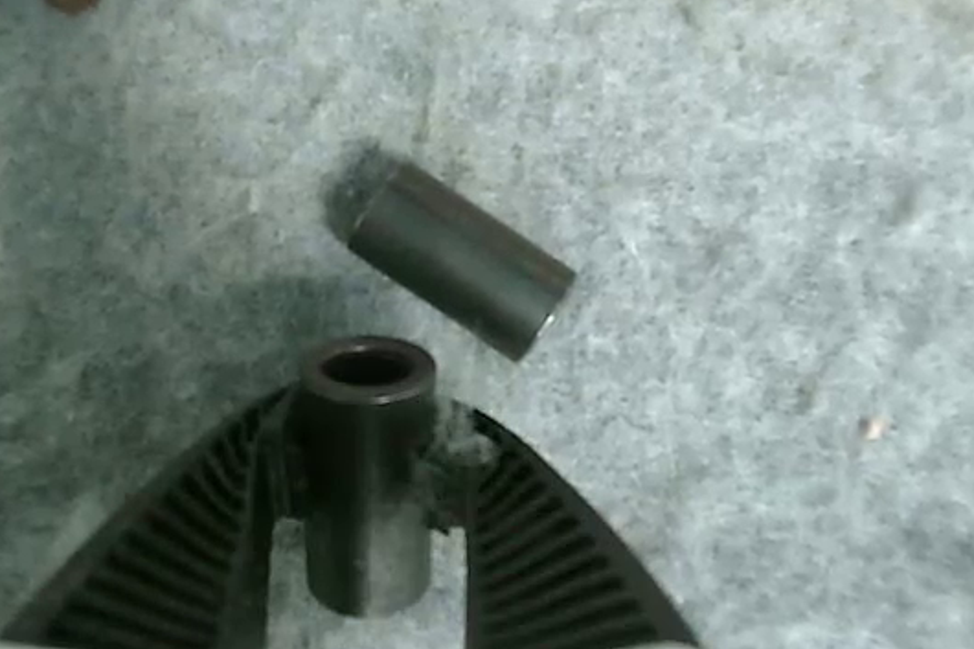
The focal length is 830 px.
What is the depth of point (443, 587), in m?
0.13
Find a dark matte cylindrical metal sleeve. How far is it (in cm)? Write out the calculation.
Location: (440, 247)
Opposite edges: (371, 199), (551, 320)
Apparent size = sqrt((551 - 371)**2 + (320 - 199)**2) = 217 px
Actual size ~ 3.3 cm
Distance = focal length * actual size / apparent size = 830 * 3.3 / 217 = 12.6 cm
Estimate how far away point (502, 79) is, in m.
0.15
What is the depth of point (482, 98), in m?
0.15
